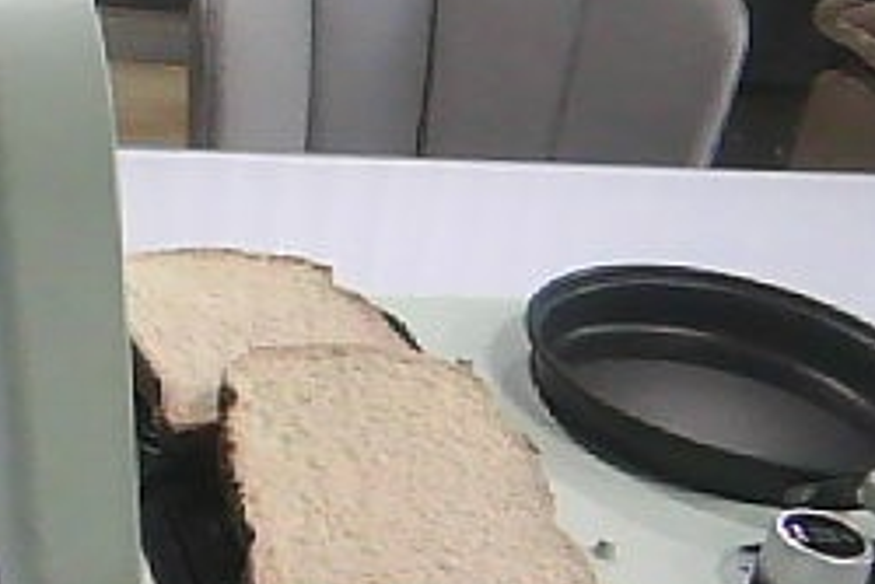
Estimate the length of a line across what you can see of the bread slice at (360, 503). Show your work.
True size: about 9.9 cm
Edge pixels: (236, 505), (551, 500)
Size in the image = sqrt((551 - 236)^2 + (505 - 500)^2) = 315 px
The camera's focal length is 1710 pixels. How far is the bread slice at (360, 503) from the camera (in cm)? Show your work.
Distance from the camera = focal length * true size / size in the image = 1710 * 9.9 / 315 = 53.7 cm
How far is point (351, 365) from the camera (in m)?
0.56
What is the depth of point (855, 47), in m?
1.95
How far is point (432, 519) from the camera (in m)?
0.51
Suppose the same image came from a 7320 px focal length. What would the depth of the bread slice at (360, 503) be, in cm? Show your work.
Distance from the camera = focal length * true size / size in the image = 7320 * 9.9 / 315 = 230.1 cm
